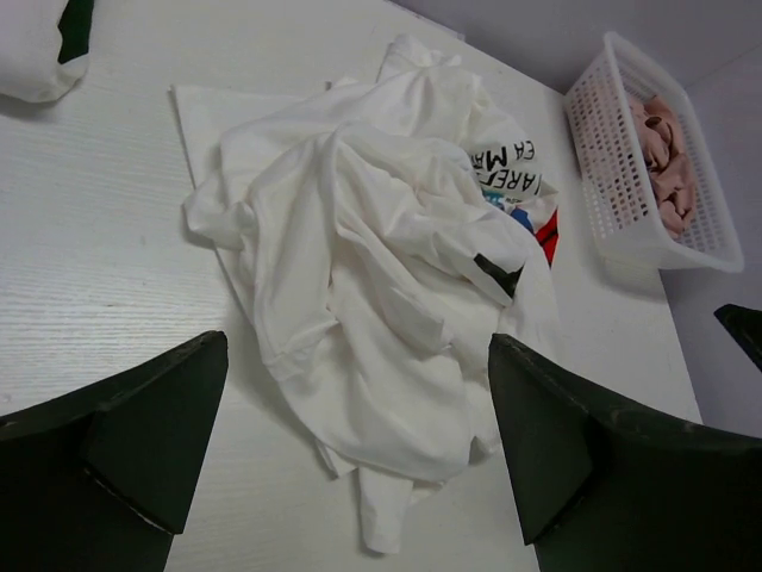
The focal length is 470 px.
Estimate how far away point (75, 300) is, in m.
0.293
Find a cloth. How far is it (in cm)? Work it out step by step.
Position in the image: (660, 134)
Edge pixels: (650, 101), (686, 227)
Size in pixels = √((686 − 650)² + (227 − 101)²) = 131 px
Physical size ≈ 22.4 cm
Distance from the camera = focal length × physical size ÷ size in pixels = 470 × 22.4 ÷ 131 = 80.4 cm
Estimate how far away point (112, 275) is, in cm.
30.9
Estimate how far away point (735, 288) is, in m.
0.717
